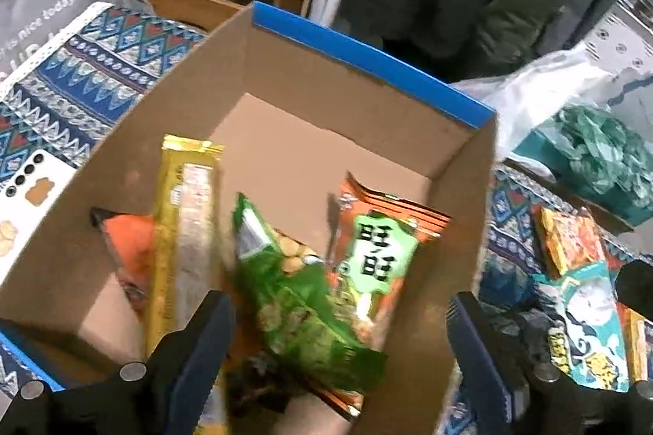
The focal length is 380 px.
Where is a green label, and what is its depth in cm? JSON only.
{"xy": [383, 247], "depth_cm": 25.0}
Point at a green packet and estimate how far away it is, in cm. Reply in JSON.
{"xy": [301, 327], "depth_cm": 18.7}
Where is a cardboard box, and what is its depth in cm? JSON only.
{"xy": [304, 105], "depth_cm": 35.6}
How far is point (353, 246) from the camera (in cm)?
24.9
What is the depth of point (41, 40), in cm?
33.8
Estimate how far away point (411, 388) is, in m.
0.198
